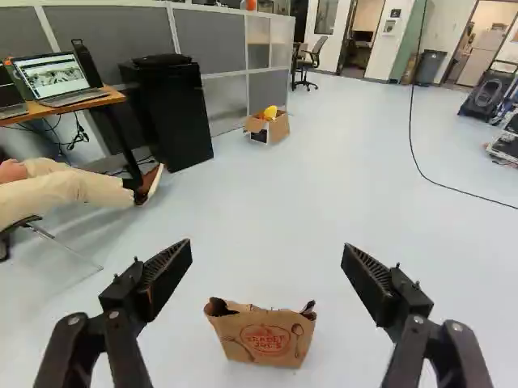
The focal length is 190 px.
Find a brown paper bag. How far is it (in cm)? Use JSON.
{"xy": [257, 335], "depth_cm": 64.3}
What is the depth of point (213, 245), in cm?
118.5
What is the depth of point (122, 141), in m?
1.231
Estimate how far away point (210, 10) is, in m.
1.375
